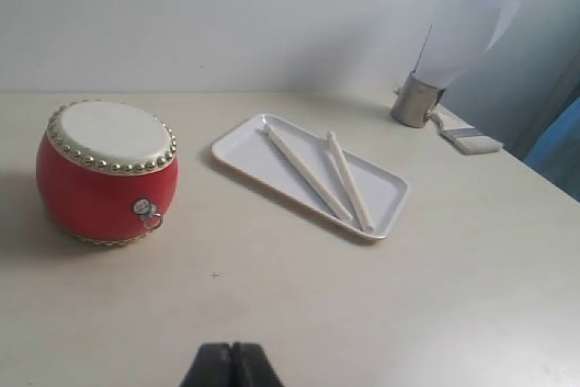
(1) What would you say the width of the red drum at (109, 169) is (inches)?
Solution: 5.1 inches
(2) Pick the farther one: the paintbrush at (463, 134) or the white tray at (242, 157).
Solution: the paintbrush
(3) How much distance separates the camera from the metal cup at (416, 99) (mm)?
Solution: 917 millimeters
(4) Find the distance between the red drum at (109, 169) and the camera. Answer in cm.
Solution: 46.8 centimeters
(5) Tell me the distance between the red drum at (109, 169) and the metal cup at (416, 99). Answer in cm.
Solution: 63.9 centimeters
